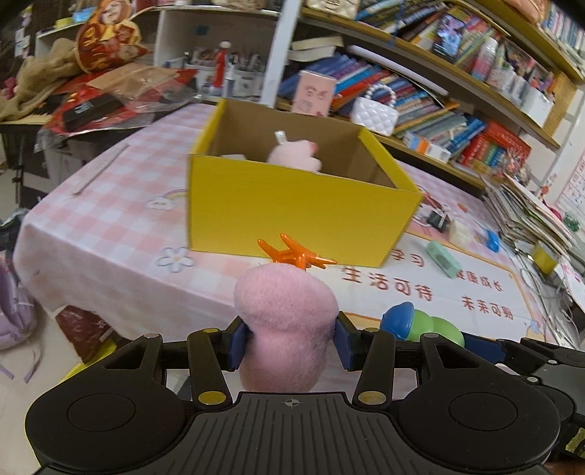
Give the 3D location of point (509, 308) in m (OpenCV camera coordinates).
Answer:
(0.397, 0.103, 0.377)

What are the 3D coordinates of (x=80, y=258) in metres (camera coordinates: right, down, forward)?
(-0.265, 0.008, 0.262)

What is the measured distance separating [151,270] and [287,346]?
8.18 inches

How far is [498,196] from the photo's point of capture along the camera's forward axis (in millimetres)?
637

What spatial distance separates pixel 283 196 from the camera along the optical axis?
0.258 m

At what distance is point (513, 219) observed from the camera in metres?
0.547

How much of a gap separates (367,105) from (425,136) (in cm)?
23.1

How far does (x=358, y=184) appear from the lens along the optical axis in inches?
10.05

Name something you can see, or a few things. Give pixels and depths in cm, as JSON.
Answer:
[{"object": "pink plush toy", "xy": [285, 314], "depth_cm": 12.4}, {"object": "yellow open box", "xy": [293, 208], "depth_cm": 26.9}]

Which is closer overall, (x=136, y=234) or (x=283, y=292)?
(x=283, y=292)

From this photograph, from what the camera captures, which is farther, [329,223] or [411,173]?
[411,173]

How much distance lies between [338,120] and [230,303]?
33.8 cm

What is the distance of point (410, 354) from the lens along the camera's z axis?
0.090 m

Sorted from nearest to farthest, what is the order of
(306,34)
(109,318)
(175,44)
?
(109,318) < (306,34) < (175,44)

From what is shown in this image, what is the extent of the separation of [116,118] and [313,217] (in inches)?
20.90

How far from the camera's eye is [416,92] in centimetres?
65.7

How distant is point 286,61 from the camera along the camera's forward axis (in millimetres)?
610

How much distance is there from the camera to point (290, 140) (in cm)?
43.1
